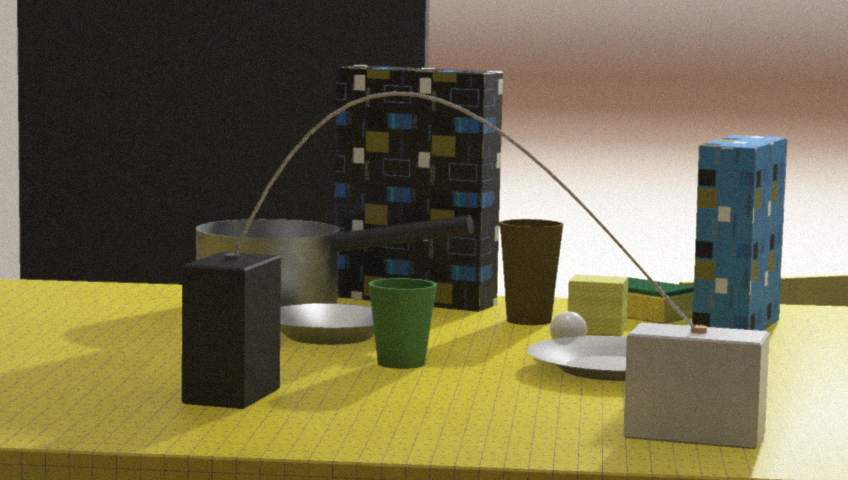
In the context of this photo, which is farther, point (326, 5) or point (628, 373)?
point (326, 5)

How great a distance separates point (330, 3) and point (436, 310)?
5.783 ft

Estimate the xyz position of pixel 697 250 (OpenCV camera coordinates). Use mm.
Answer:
(303, 12, 2175)

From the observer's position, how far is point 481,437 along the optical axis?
170.9cm

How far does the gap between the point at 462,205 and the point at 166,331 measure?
1.277ft

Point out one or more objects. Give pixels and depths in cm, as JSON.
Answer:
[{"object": "cup", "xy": [530, 268], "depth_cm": 223.0}, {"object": "plate", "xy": [327, 318], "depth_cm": 220.6}]

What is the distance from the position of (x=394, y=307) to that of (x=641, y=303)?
42.0 cm

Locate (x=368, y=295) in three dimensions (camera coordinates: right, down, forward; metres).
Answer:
(-0.068, 0.068, 2.387)

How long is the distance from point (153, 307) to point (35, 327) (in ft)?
0.587

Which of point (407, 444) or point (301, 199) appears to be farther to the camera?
point (301, 199)

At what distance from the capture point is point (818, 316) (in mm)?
2338

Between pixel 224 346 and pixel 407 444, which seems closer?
pixel 407 444

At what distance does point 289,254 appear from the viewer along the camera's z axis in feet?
7.343

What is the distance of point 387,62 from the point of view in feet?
13.104

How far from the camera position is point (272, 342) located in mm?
1857

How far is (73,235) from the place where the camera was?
4102 mm

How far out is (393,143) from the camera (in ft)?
7.704

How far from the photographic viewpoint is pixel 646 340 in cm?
169.7
